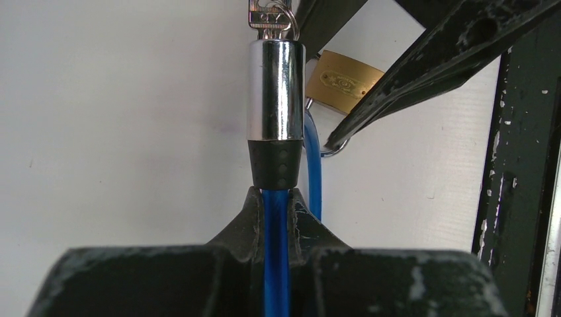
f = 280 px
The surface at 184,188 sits 13 in from the camera.
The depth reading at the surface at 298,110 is 5 in.
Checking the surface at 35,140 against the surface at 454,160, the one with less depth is the surface at 454,160.
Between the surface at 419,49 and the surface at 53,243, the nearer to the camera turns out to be the surface at 419,49.
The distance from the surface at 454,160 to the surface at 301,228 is 9 in.
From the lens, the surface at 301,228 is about 4 in away.
